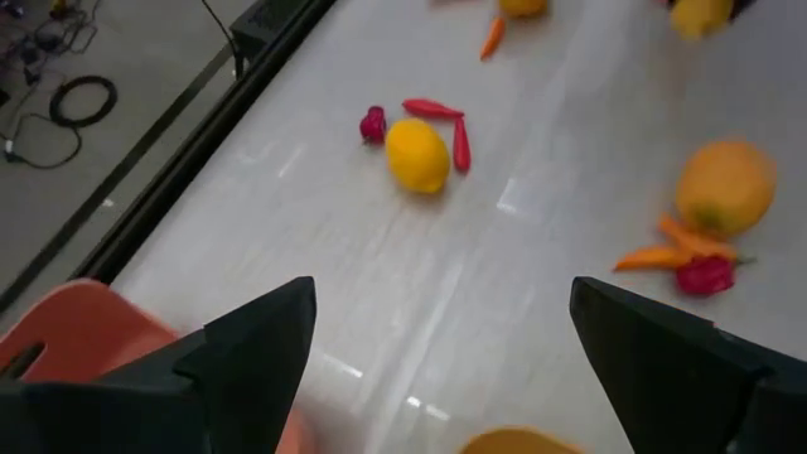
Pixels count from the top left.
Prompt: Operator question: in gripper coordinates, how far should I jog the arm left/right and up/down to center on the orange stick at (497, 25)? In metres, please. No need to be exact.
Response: right 0.08 metres, up 0.11 metres

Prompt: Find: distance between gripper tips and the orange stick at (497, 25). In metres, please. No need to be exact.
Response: roughly 0.40 metres

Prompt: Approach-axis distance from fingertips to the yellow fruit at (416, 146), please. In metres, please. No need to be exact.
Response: roughly 0.24 metres

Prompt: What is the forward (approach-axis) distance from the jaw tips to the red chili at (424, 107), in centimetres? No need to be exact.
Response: roughly 31 centimetres

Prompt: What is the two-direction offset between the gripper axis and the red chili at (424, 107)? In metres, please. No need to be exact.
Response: right 0.01 metres, up 0.03 metres

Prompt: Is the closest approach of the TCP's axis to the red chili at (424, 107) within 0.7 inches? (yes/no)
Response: no

